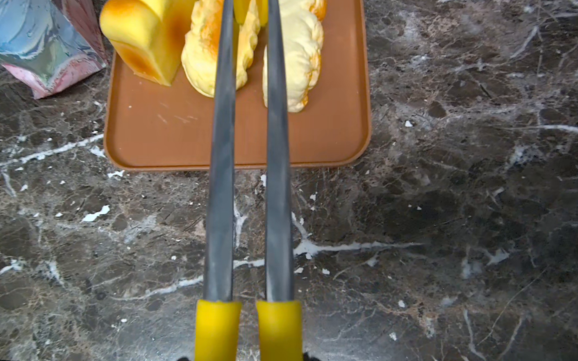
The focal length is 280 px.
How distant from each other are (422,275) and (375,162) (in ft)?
0.338

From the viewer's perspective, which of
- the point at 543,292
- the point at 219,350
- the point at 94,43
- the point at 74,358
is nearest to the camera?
the point at 219,350

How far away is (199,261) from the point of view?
0.249 meters

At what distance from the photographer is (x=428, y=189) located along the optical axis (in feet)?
0.919

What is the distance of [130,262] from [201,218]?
8.1 centimetres

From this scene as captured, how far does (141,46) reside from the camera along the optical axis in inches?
9.66

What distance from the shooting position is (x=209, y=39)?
26.2 cm

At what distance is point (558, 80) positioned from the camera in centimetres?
31.8

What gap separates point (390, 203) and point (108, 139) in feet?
0.950

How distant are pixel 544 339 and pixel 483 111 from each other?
0.625 feet

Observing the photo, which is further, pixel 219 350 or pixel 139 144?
pixel 139 144

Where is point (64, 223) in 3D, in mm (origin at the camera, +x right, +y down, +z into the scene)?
(-234, 42, 252)

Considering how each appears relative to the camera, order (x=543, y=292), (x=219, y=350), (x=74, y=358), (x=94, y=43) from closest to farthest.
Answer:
(x=219, y=350) → (x=74, y=358) → (x=543, y=292) → (x=94, y=43)

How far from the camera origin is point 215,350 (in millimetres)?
70

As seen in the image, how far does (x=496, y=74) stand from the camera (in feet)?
1.043

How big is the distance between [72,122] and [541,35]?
49.5 centimetres

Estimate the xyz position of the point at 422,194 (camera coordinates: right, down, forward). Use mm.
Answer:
(119, 14, 278)

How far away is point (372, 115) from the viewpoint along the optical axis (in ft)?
0.986

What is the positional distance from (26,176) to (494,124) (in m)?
0.483

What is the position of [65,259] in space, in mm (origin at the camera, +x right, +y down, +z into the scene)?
(-227, 74, 241)

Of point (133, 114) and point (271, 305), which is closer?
point (271, 305)

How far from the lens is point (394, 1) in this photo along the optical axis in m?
0.341

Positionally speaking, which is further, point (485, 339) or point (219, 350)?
point (485, 339)
